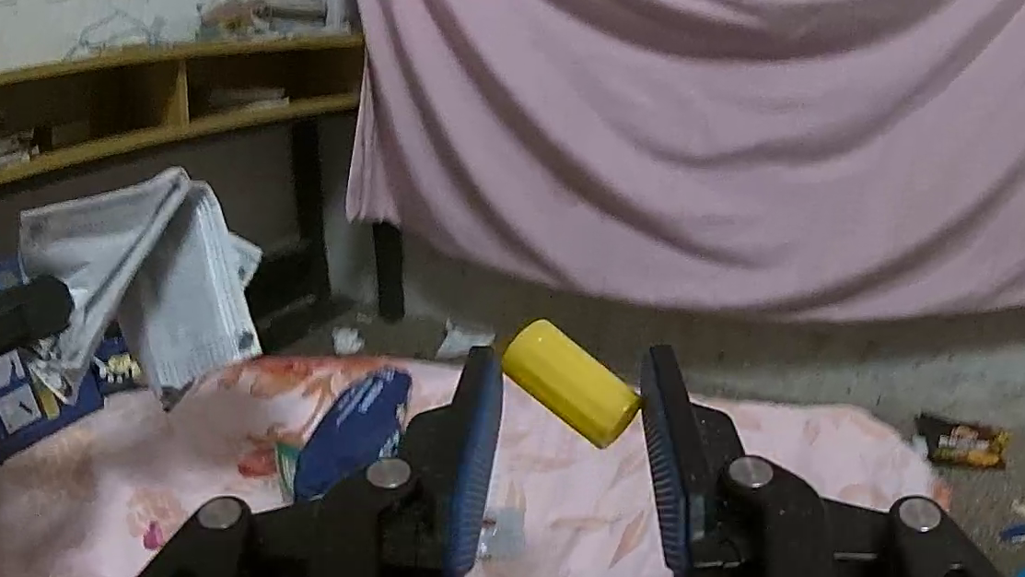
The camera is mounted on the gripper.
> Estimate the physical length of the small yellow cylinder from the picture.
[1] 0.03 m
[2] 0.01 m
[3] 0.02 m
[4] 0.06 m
[1]
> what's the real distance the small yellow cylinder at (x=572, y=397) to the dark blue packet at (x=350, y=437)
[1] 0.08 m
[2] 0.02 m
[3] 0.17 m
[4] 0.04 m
[3]
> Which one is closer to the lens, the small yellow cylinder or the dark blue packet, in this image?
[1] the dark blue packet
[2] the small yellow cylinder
[2]
